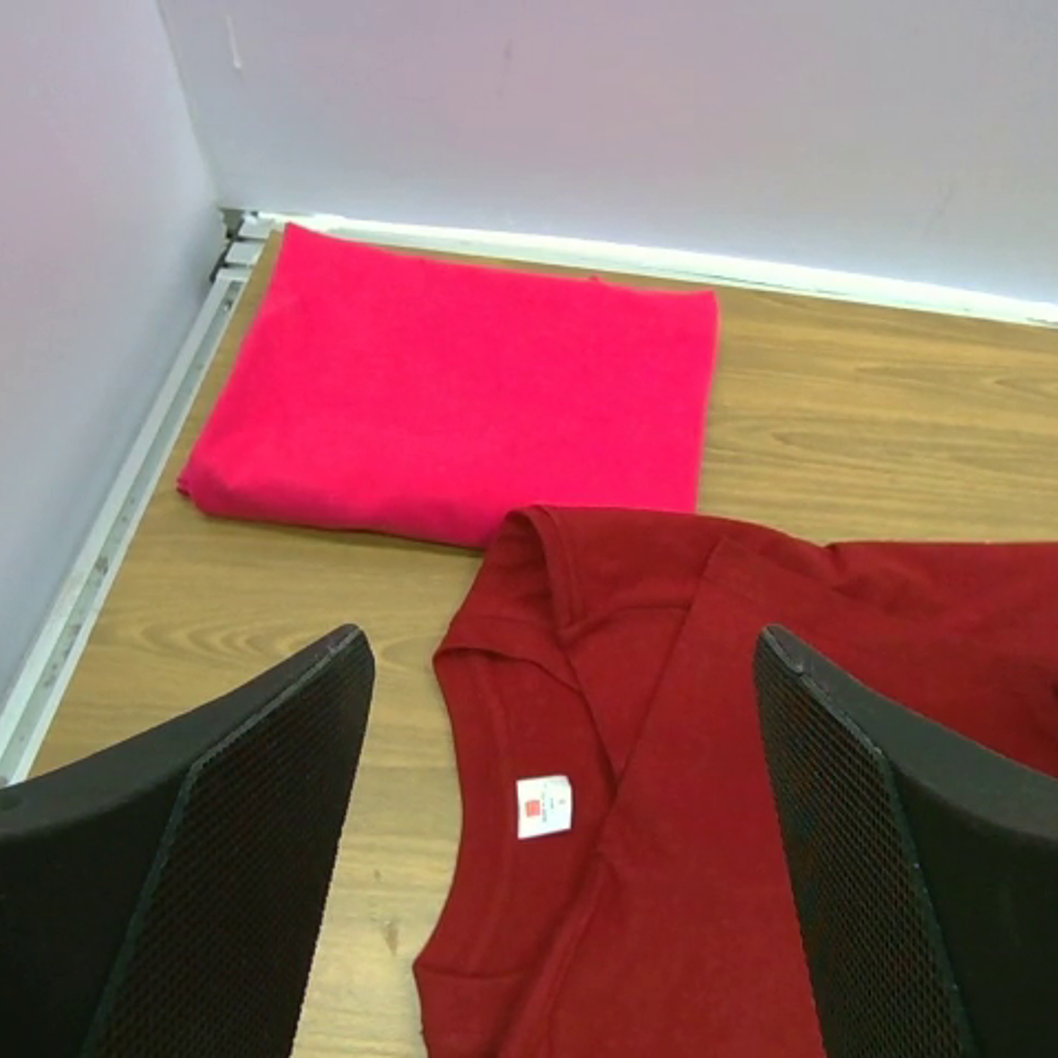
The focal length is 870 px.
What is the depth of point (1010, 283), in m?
0.64
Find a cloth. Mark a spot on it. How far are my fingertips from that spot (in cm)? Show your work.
Where the fingertips would meet: at (557, 648), depth ≈ 14.9 cm
Cloth: at (419, 397), depth ≈ 48.7 cm
Forward = object depth − fingertip depth = 48.7 − 14.9 = 33.8 cm
Right of the fingertips ≈ -9.2 cm
Down from the fingertips ≈ -9.9 cm
Total distance = √(forward² + right² + down²) = √(33.8² + (-9.2)² + (-9.9)²) = 36.4 cm
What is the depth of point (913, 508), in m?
0.52
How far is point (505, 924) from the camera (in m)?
0.36
